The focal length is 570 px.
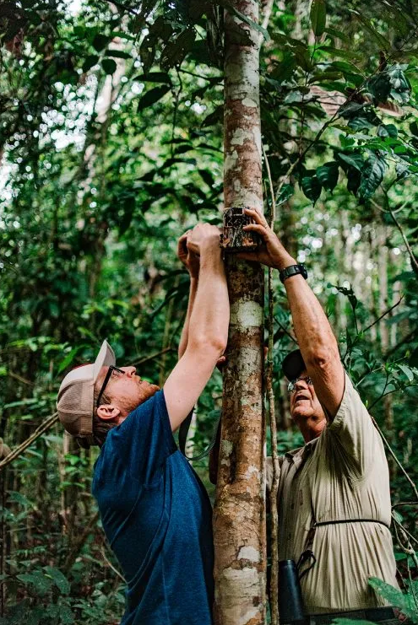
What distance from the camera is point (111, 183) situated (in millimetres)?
6556

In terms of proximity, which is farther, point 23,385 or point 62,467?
point 23,385

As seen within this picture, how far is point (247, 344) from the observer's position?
2.07 metres

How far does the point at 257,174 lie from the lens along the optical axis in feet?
7.33

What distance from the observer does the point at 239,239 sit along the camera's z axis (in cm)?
210

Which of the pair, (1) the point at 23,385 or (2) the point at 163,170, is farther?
(1) the point at 23,385

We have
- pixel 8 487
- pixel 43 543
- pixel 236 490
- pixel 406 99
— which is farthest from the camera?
pixel 8 487

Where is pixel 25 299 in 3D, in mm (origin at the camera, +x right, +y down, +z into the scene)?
(-2170, -160, 6768)

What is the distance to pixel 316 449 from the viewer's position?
2313 mm

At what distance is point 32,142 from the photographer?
11.7 ft

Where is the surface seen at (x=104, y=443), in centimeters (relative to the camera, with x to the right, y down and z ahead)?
(-38, 47, 206)

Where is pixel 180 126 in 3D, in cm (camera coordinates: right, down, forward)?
(-27, -173, 533)

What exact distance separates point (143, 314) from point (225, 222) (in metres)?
4.61

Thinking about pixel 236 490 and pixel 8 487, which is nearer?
pixel 236 490

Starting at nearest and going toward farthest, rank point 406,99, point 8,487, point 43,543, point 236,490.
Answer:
point 236,490 → point 406,99 → point 43,543 → point 8,487

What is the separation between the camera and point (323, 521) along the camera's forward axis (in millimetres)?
2118

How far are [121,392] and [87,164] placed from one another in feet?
15.2

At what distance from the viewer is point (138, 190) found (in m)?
4.39

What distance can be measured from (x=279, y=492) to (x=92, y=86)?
195 inches

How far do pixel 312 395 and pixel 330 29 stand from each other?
5.50 ft

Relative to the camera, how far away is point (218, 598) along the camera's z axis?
1.87 meters

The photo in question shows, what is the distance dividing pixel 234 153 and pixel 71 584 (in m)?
3.54

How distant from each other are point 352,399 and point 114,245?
32.9 ft
